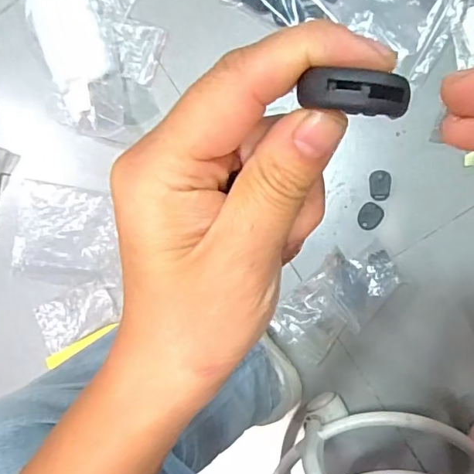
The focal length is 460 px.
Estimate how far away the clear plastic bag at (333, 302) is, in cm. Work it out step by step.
Edge pixels: (281, 349), (386, 251)
Real size ~ 19.6 cm
Apparent size = sqrt((386 - 281)**2 + (349 - 251)**2) = 144 px
Distance = focal length * real size / apparent size = 460 * 19.6 / 144 = 62.6 cm
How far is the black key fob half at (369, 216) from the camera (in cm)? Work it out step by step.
Edge pixels: (370, 201), (370, 230)
Real size ~ 4.1 cm
Apparent size = 230 - 201 = 29 px
Distance = focal length * real size / apparent size = 460 * 4.1 / 29 = 65.0 cm
